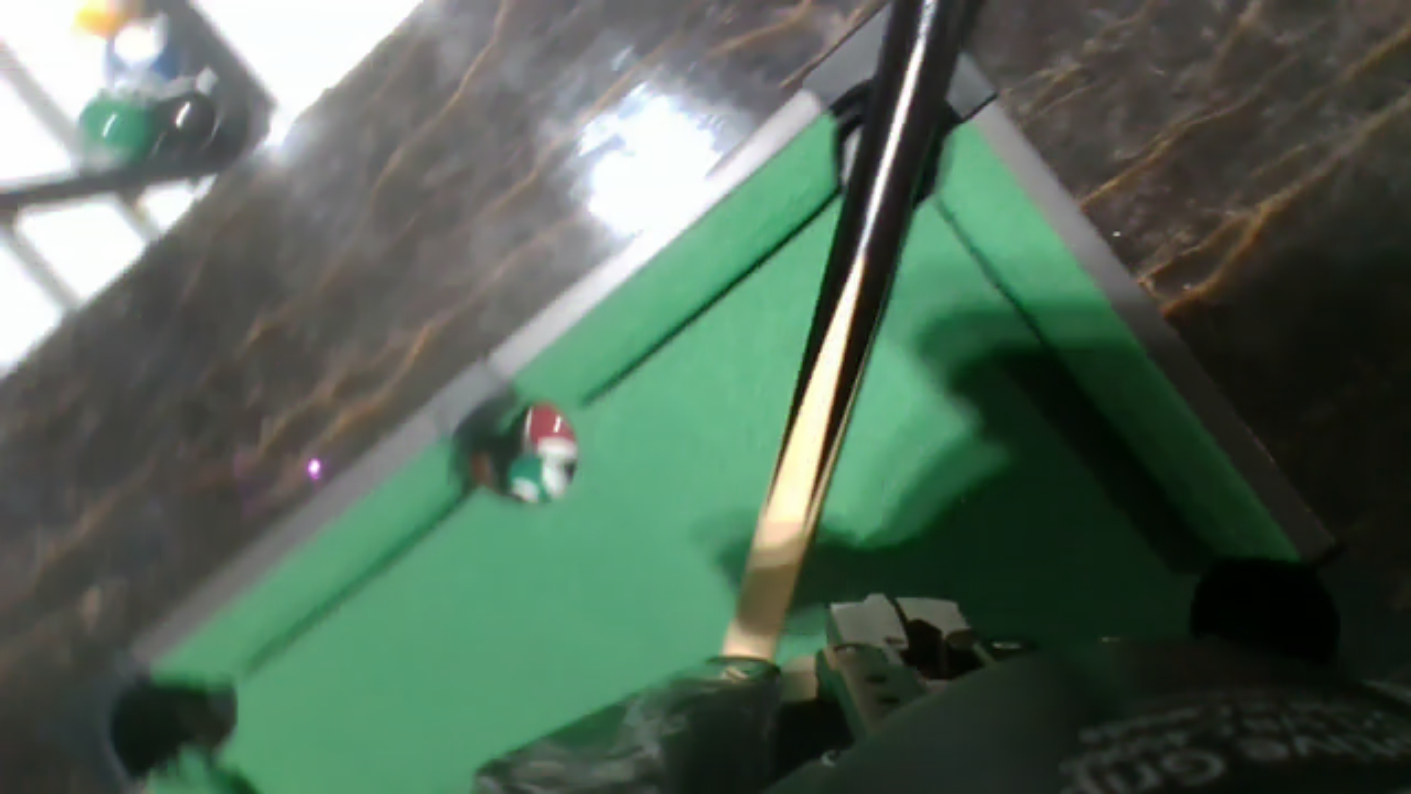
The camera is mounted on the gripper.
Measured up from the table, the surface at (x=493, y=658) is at 0.0 cm.
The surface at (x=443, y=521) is 0.0 cm above the table.
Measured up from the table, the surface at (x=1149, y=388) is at 1.8 cm.
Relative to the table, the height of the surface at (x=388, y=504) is 1.6 cm.
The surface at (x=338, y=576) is 1.5 cm above the table.
